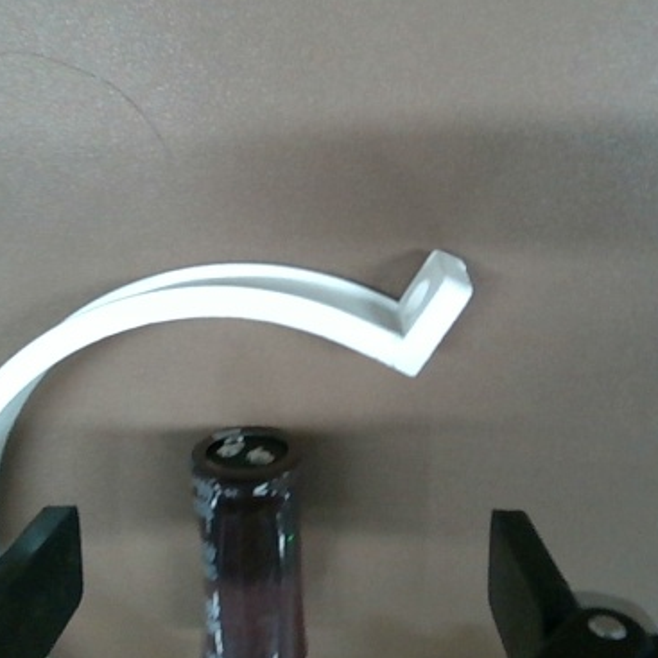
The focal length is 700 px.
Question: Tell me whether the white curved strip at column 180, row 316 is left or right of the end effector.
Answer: Left, judging by the image.

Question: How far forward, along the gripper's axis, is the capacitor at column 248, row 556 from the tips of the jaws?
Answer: It's 0.6cm.

